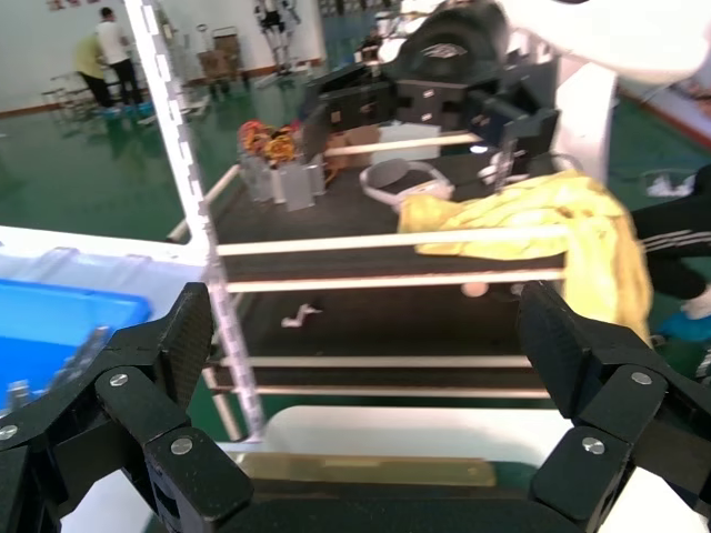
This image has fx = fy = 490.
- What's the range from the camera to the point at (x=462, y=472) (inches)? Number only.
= 25.2
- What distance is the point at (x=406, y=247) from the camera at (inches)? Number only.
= 48.2
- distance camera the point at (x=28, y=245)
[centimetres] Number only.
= 70.6
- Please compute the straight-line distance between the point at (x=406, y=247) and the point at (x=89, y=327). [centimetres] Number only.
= 83.7
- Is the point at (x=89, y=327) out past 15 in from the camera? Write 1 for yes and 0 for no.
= 1
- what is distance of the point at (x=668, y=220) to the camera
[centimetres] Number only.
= 131.7
